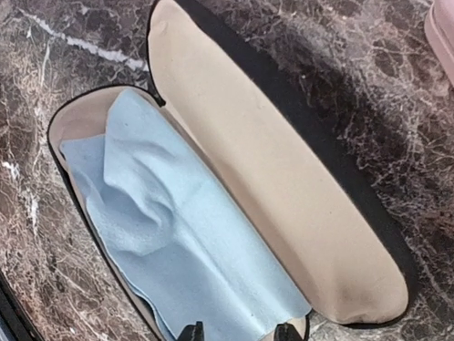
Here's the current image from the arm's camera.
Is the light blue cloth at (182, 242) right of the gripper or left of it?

Going by the photo, left.

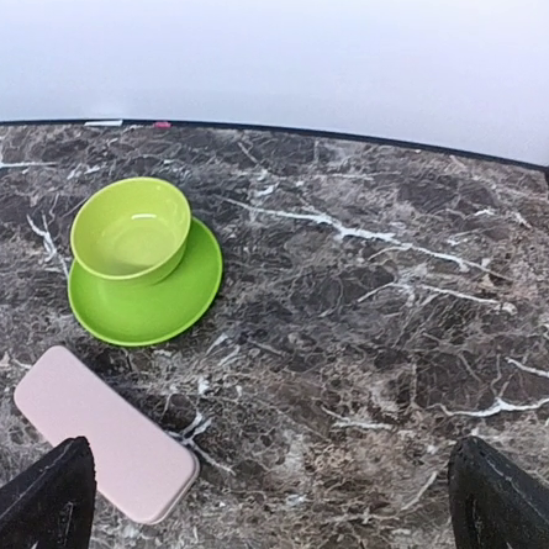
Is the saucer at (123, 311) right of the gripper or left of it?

Going by the photo, left.

